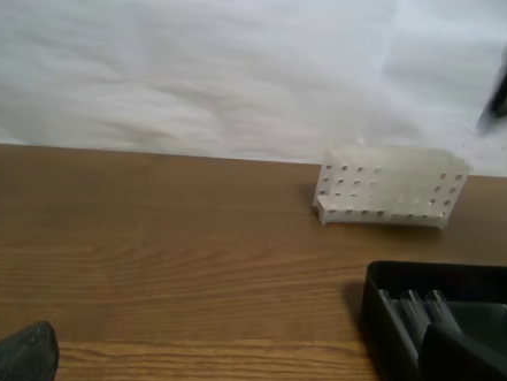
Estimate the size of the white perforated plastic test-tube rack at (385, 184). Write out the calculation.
Actual size ≈ 18.7 cm
Opposite edges: (319, 182), (463, 187)
Size in the image = sqrt((463 - 319)^2 + (187 - 182)^2) = 144 px
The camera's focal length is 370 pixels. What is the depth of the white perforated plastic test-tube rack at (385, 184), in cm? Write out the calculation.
Depth = focal length * actual size / size in the image = 370 * 18.7 / 144 = 48.0 cm
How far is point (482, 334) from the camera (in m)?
0.34
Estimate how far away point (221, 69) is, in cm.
56.8
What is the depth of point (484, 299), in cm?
37.7
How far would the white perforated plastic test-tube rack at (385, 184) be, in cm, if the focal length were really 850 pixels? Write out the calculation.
Depth = focal length * actual size / size in the image = 850 * 18.7 / 144 = 110.4 cm
